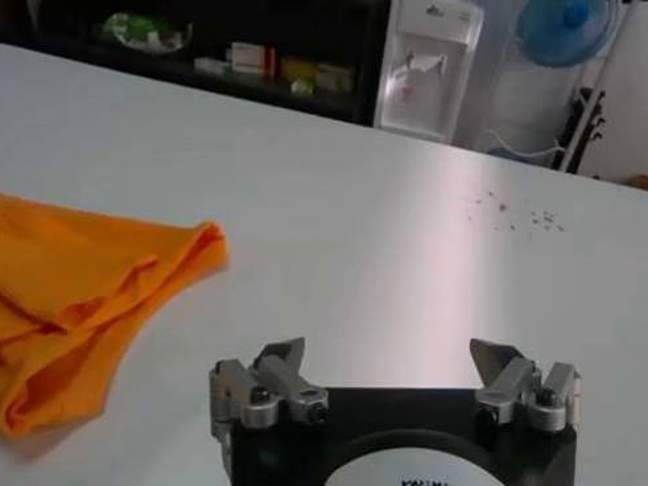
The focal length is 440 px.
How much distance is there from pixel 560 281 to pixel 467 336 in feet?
0.444

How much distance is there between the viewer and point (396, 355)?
31.8 cm

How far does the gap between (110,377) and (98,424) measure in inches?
1.27

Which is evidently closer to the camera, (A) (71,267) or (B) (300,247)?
(A) (71,267)

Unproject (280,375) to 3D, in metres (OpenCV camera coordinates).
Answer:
(-0.016, 0.051, 0.170)

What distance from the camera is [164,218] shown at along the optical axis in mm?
432

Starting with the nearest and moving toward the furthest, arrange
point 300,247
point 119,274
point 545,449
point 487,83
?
point 545,449
point 119,274
point 300,247
point 487,83

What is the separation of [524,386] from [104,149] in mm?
519

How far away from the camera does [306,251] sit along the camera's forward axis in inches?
16.08

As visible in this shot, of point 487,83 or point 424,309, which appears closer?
point 424,309

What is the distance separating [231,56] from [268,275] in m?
1.708

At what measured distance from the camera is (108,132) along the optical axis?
56.5cm

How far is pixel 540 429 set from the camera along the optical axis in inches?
5.62

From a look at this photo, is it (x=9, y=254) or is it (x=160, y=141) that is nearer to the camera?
(x=9, y=254)

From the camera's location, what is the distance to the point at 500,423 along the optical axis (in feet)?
0.477

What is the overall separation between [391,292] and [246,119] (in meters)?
0.380

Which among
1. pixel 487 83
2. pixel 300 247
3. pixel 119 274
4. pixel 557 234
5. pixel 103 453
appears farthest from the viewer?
pixel 487 83

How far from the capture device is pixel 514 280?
398 mm

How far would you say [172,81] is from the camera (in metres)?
1.804

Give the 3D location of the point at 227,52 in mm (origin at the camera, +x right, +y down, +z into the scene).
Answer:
(-393, -789, 1862)

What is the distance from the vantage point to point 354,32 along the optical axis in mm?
1752

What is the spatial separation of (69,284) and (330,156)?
1.095 feet

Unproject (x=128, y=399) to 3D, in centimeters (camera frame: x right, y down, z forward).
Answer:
(-11.8, 9.6, 27.8)
